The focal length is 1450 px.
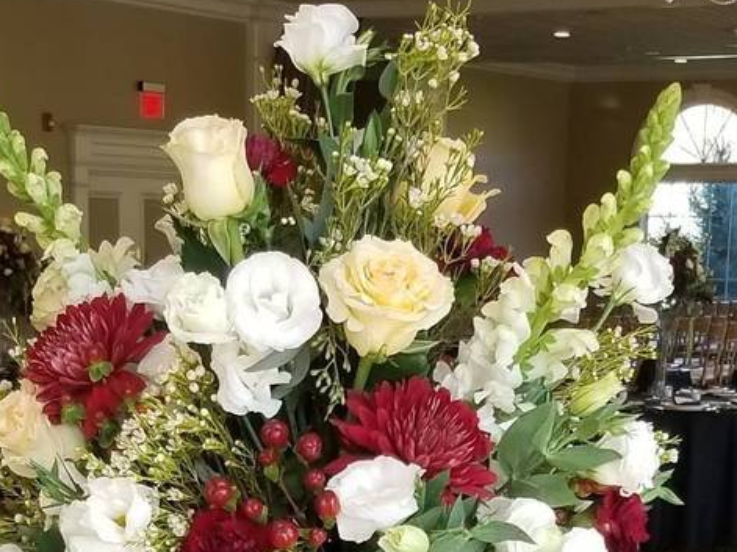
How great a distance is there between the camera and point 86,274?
1356 millimetres

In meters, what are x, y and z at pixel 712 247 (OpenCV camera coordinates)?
(4.94, -0.40, 21.17)

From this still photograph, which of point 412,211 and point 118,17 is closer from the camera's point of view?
point 412,211

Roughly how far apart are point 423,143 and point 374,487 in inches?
12.4

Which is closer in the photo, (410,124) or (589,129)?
(410,124)

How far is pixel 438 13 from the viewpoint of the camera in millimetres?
1263

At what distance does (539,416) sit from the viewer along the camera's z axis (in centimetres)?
122

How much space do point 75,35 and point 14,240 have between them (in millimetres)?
3376

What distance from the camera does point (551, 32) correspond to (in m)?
16.0

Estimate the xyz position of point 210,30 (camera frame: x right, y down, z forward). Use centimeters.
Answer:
(-151, -234, 1384)

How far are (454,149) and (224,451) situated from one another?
1.07 ft

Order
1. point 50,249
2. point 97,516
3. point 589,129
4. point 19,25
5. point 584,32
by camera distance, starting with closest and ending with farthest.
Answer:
point 97,516 < point 50,249 < point 19,25 < point 584,32 < point 589,129

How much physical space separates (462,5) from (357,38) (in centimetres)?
11

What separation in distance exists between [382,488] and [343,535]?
0.16 feet

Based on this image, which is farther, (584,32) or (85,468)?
(584,32)

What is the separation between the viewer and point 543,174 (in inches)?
836

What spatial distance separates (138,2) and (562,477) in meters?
12.2

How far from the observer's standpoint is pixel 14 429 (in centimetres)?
126

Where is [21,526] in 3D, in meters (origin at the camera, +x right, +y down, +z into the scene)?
(-0.32, 0.23, 1.32)

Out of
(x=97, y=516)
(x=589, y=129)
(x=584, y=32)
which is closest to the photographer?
(x=97, y=516)

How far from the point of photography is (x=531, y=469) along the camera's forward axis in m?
1.25

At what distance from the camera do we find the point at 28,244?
9766 mm

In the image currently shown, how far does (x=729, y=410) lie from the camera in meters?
7.83
